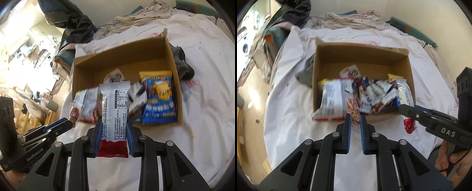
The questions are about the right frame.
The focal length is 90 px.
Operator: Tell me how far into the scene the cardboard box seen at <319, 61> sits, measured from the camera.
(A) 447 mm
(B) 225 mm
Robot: B
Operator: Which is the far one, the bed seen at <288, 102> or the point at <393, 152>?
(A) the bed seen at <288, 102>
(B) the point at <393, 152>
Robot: A
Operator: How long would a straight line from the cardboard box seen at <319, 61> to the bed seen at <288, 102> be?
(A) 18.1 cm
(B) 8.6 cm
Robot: A
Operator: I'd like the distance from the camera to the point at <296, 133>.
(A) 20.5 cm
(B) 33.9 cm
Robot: A
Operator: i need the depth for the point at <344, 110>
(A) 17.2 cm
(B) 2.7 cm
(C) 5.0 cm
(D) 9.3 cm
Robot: A
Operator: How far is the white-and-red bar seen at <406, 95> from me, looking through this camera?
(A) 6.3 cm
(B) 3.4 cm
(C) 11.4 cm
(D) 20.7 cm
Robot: D
